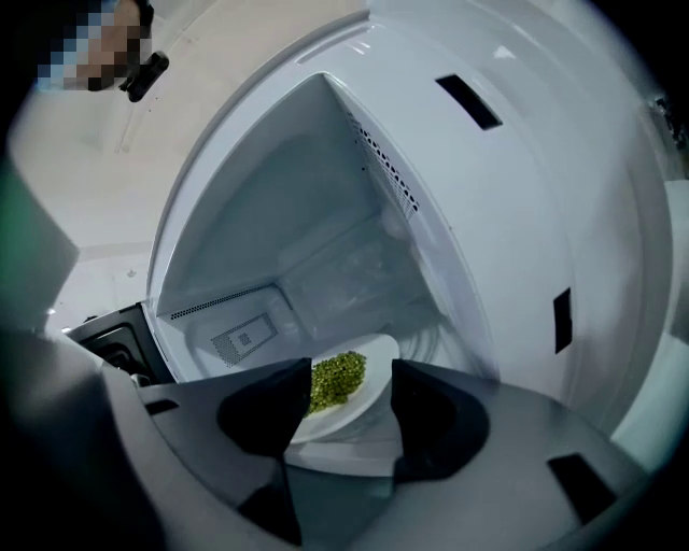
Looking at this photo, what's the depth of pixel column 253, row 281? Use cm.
Maybe 27.2 cm.
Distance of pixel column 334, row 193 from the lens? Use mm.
It's 143 mm away.
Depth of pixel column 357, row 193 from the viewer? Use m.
Depth: 0.166 m.
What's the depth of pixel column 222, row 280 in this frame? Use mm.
That's 188 mm.
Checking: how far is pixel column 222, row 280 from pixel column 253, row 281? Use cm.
My estimate is 8.4 cm.
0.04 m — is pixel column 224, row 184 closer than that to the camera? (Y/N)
N
